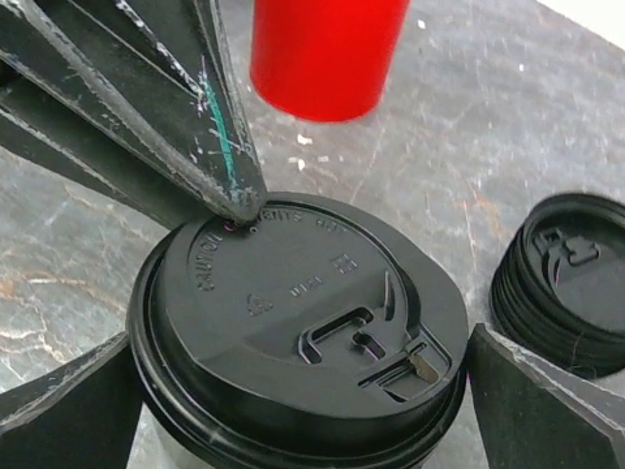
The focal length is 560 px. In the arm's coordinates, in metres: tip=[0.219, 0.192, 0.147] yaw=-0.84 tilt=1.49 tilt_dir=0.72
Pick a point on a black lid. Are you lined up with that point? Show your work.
Black lid: pixel (297, 322)
Going straight down, the gripper lands at: (306, 342)
Offset right in the image ≈ -0.005 m
Offset up in the image ≈ -0.004 m
Image right, in the arm's axes = (cos(yaw), sin(yaw)) = (cos(-0.84), sin(-0.84)) = (0.667, -0.745)
Image up, in the arm's axes = (-sin(yaw), cos(yaw)) = (0.745, 0.667)
Move = offset right · image right + offset up · image up = -0.005 · (0.667, -0.745) + (-0.004) · (0.745, 0.667) = (-0.006, 0.001) m
Target = tip + move = (0.219, 0.192) + (-0.006, 0.001) = (0.213, 0.193) m
Distance to move = √((-0.006)² + 0.001²) = 0.006 m
Lined up (within 0.02 m)? 0.006 < 0.02, so yes
